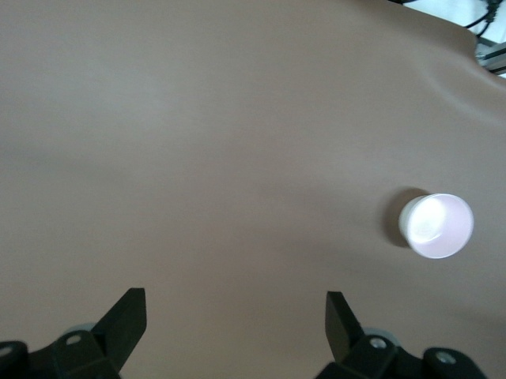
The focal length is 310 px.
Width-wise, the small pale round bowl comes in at 5 in.
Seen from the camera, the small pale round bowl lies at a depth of 23 in.
